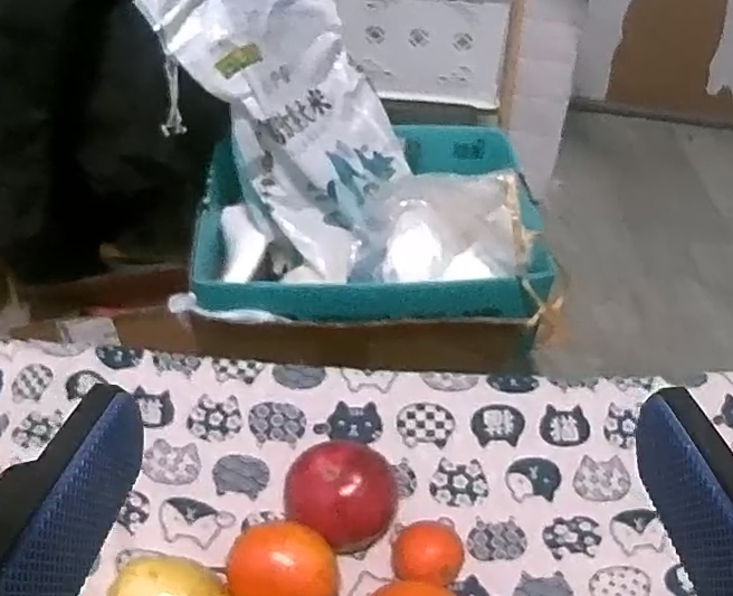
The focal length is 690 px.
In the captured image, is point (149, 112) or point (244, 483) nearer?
point (244, 483)

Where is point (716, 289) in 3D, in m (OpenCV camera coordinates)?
(0.677, -0.003, 1.218)

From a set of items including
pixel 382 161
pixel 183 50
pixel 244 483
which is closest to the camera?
pixel 244 483

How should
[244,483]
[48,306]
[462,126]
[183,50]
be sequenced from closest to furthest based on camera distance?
[244,483] < [183,50] < [462,126] < [48,306]

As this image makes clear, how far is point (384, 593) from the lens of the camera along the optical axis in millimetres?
375

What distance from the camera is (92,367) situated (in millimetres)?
507

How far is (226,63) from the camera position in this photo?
60.4cm

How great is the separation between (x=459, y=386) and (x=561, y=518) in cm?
12.6

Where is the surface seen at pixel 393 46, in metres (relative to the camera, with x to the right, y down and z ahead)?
(0.033, -0.307, 0.807)

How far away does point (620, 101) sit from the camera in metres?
1.699

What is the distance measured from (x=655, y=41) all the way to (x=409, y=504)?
1.538 metres

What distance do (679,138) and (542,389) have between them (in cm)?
141.5

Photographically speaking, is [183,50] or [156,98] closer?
[183,50]

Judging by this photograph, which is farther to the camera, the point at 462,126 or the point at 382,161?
the point at 462,126

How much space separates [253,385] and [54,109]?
41.6 centimetres

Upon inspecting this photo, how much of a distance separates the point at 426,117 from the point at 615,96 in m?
1.049

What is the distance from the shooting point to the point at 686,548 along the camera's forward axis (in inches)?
3.55

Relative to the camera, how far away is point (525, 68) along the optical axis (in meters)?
1.164

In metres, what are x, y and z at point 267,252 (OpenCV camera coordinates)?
(-0.105, -0.048, 0.724)

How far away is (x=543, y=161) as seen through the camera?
129.3 centimetres

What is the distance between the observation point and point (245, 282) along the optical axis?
27.21 inches

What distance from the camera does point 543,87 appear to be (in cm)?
118.9
